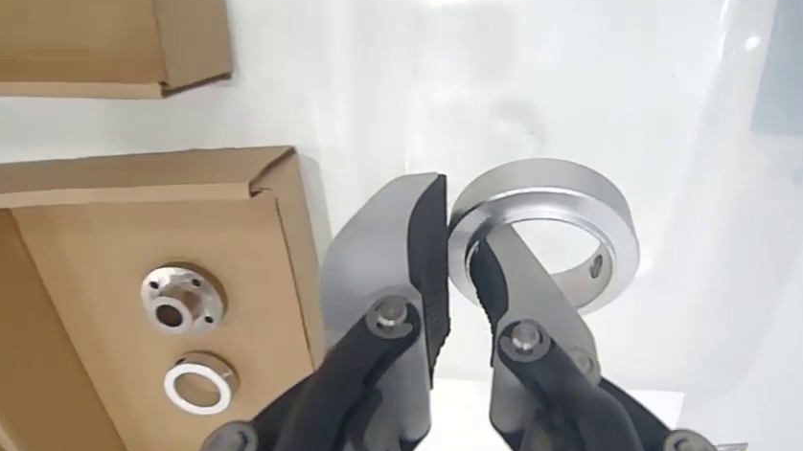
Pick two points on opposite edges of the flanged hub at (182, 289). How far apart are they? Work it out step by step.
Actual span ≈ 4.6 cm
Opposite edges: (182, 264), (182, 333)
Span in the image = 333 - 264 = 69 px
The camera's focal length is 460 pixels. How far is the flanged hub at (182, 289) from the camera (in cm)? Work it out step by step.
Depth = focal length × actual span / span in the image = 460 × 4.6 / 69 = 30.7 cm
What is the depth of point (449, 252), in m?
0.130
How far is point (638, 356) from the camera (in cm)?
33.5
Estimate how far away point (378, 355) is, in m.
0.084
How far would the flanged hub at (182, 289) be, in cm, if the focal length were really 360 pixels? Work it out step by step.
Depth = focal length × actual span / span in the image = 360 × 4.6 / 69 = 24.0 cm
